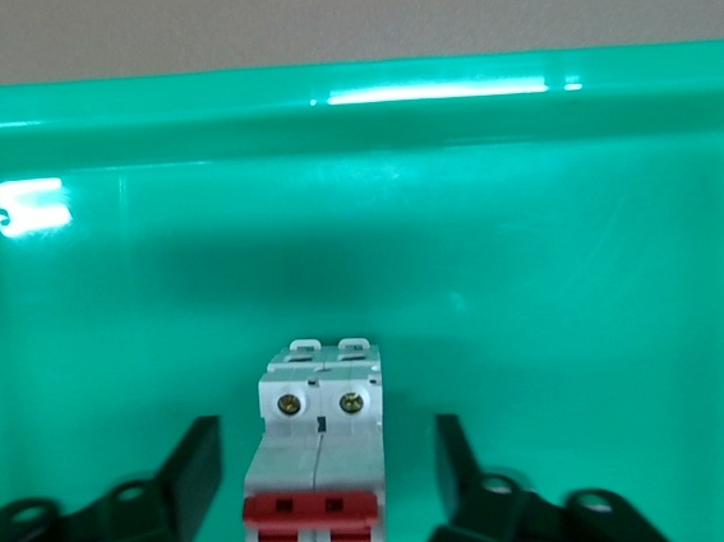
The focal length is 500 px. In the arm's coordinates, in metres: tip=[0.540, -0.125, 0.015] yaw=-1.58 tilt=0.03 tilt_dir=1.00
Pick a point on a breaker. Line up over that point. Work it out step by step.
Breaker: pixel (319, 463)
Going straight down, the gripper lands at: (326, 434)
Offset right in the picture ≈ 0.001 m
Offset up in the picture ≈ 0.009 m (measured in the arm's xy plane; from this camera angle, the point appears below the landing spot)
Picture right, in the arm's axes = (cos(yaw), sin(yaw)) = (cos(-1.58), sin(-1.58)) = (-0.009, -1.000)
Picture up, in the arm's axes = (-sin(yaw), cos(yaw)) = (1.000, -0.009)
Move = offset right × picture right + offset up × picture up = 0.001 × (-0.009, -1.000) + 0.009 × (1.000, -0.009) = (0.009, -0.001) m
Goal = tip + move = (0.540, -0.125) + (0.009, -0.001) = (0.549, -0.126) m
Distance to move = √(0.009² + (-0.001)²) = 0.009 m
Lined up before the move (within 0.02 m)? 0.009 < 0.02, so yes
